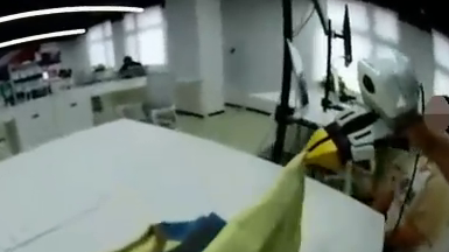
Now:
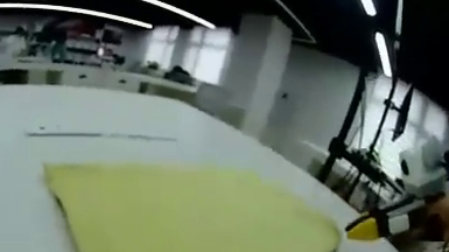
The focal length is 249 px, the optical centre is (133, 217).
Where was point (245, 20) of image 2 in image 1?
out of view
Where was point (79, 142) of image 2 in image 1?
[44, 246]
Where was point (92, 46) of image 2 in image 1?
[37, 69]
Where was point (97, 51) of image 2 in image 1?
[42, 75]
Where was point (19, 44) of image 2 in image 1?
out of view
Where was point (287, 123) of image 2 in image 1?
[245, 75]
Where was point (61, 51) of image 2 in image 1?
[9, 86]
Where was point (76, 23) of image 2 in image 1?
[13, 55]
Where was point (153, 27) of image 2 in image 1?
[86, 30]
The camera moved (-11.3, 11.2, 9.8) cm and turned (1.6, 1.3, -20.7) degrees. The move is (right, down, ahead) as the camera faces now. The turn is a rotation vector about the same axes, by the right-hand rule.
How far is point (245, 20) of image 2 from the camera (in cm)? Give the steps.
In image 1: out of view, so can't triangulate
Depth by eye ≈ 316.3 cm
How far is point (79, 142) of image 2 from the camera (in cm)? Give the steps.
In image 1: (44, 246)
Lens distortion: too large to triangulate
Depth by eye ≈ 35.0 cm
